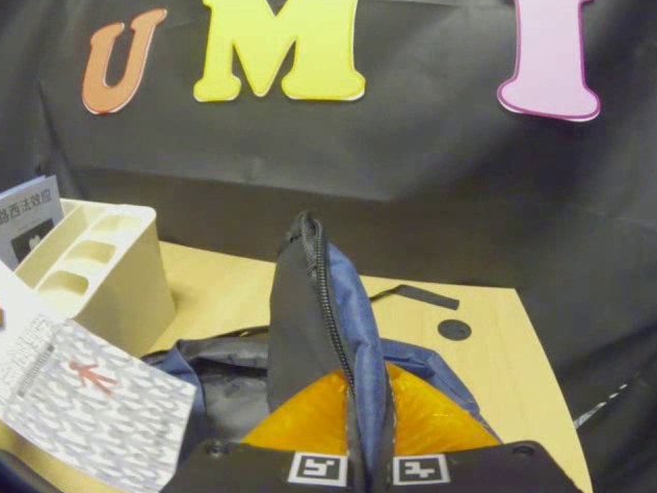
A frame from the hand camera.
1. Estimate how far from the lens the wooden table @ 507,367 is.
roughly 41.7 cm
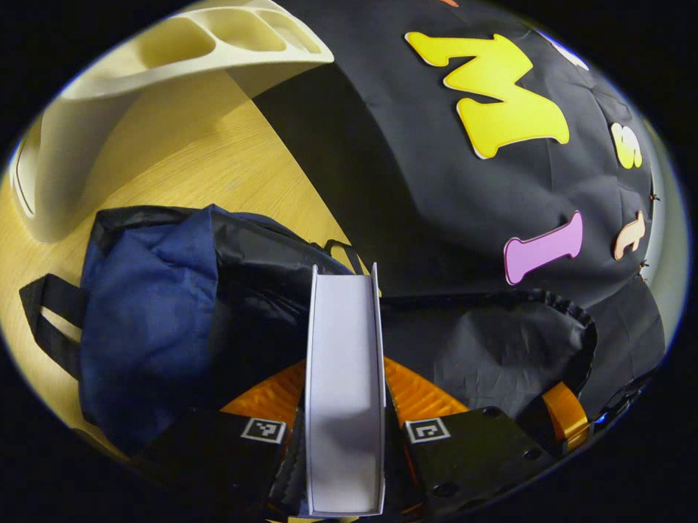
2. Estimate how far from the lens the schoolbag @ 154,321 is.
roughly 9.7 cm
